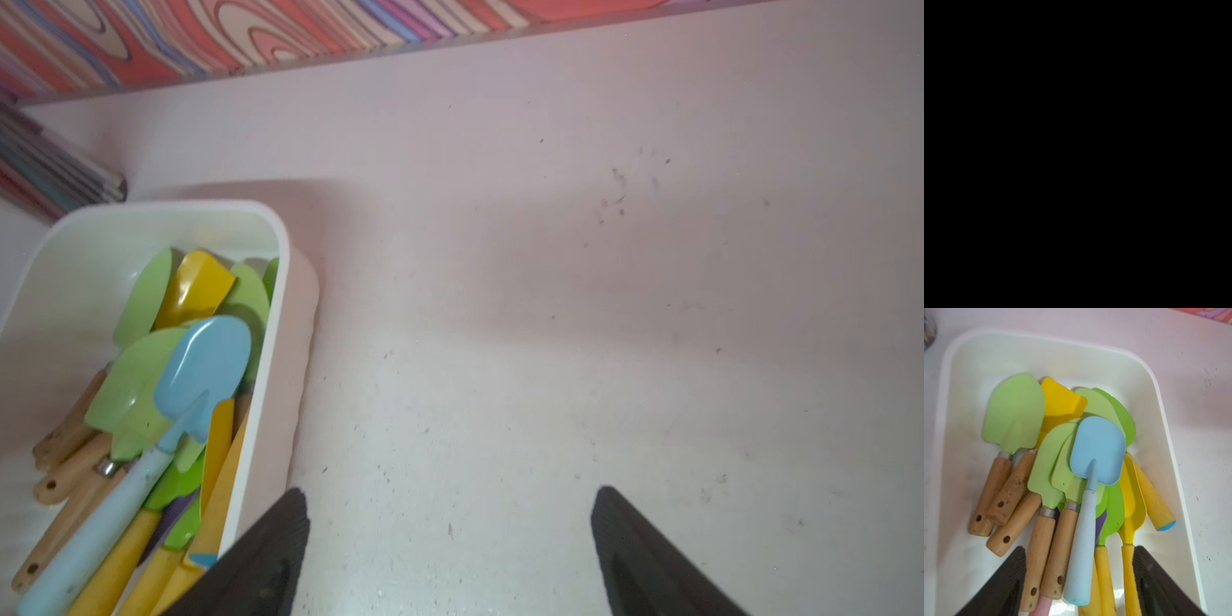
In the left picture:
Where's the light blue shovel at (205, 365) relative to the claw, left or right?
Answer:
Left
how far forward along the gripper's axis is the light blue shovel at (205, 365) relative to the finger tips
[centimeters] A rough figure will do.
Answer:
17 centimeters
